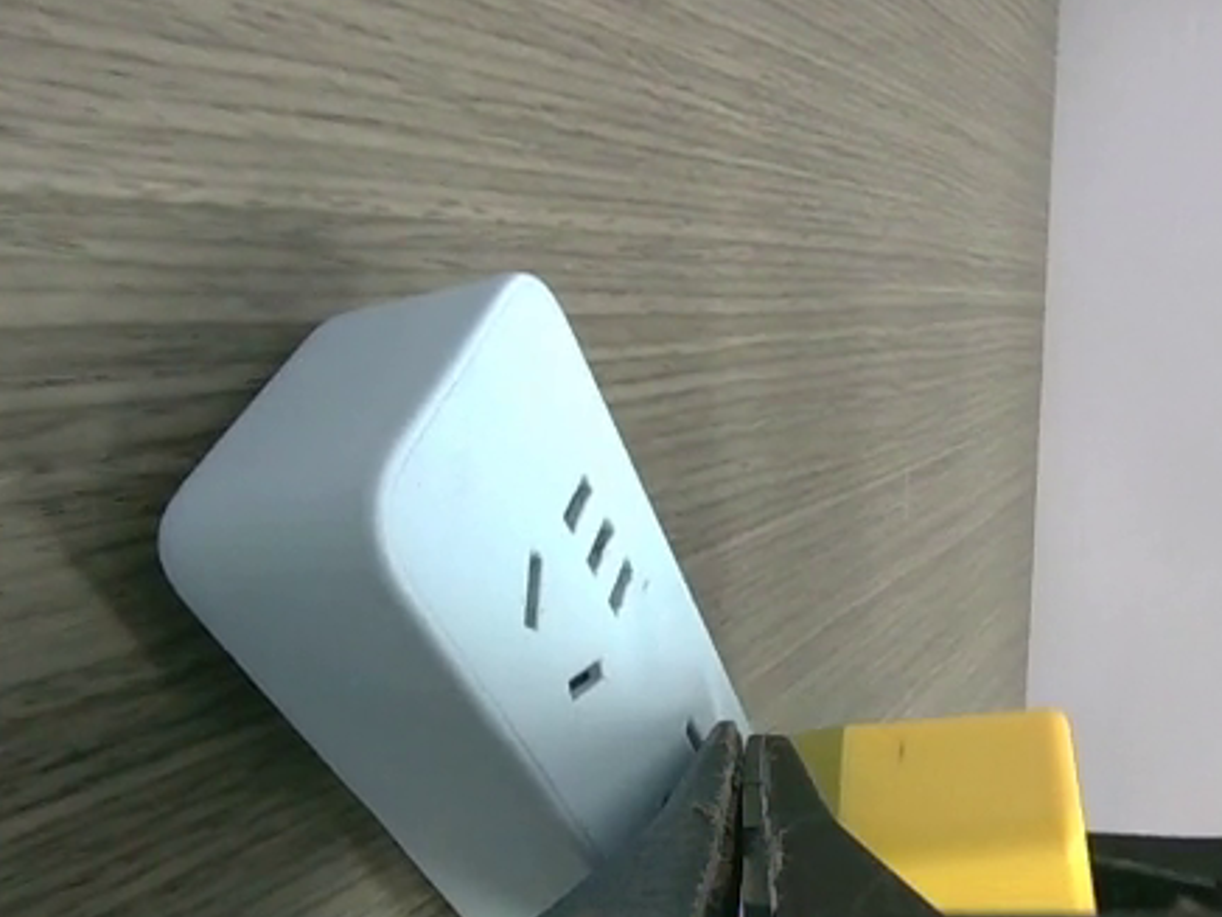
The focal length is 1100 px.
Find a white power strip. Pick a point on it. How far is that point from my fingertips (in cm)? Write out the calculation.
Where the fingertips would meet: at (742, 747), depth ~ 14.9 cm
White power strip: at (419, 542), depth ~ 9.5 cm
Forward = object depth - fingertip depth = 9.5 - 14.9 = -5.4 cm
Right of the fingertips ~ -2.7 cm
Down from the fingertips ~ -2.4 cm
Straight-line distance = sqrt(forward**2 + right**2 + down**2) = sqrt((-5.4)**2 + (-2.7)**2 + (-2.4)**2) = 6.5 cm
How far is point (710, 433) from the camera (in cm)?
20.7
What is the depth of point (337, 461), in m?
0.093
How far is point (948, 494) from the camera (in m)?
0.352
